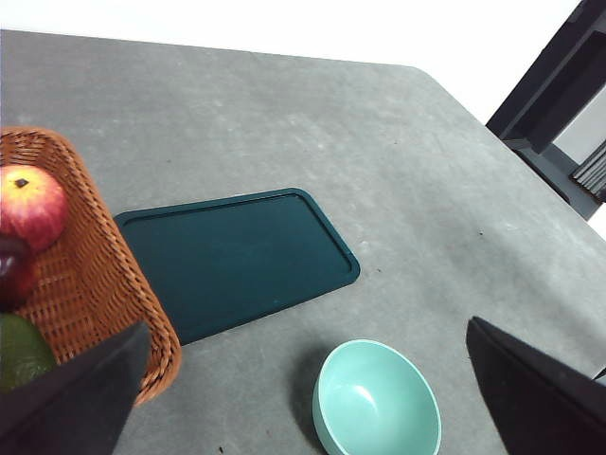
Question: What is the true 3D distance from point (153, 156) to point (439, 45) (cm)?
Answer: 91.0 cm

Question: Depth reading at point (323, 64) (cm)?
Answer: 94.0 cm

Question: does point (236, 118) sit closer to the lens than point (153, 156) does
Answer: No

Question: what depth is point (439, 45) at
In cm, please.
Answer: 115.8 cm

